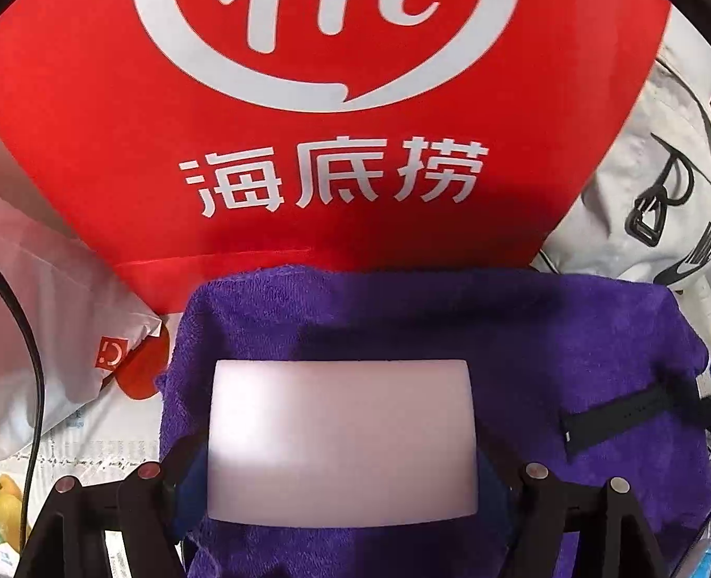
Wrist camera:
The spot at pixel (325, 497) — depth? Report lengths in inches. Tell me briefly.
The camera sees the spot at pixel (325, 497) at a depth of 2.9 in.

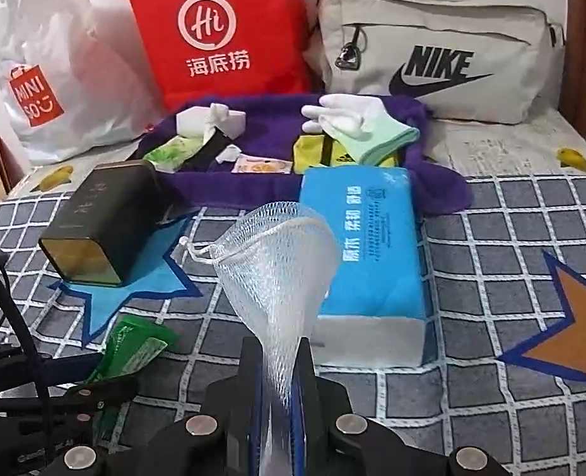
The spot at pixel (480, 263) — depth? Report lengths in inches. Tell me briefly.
The camera sees the spot at pixel (480, 263) at a depth of 11.5 in.

